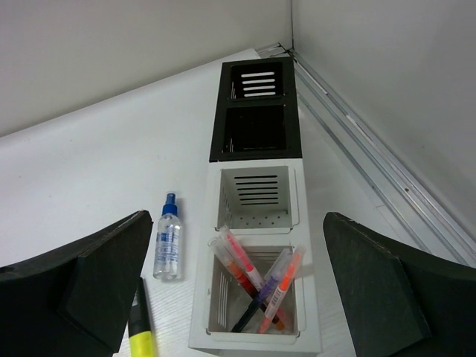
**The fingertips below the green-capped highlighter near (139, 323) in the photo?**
No

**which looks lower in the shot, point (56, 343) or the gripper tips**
Point (56, 343)

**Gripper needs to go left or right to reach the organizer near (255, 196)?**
Right

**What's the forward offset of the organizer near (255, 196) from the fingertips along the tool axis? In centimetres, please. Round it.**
Around 15 centimetres

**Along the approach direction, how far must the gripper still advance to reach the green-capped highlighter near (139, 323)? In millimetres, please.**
Around 16 millimetres

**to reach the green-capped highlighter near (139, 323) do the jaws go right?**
No

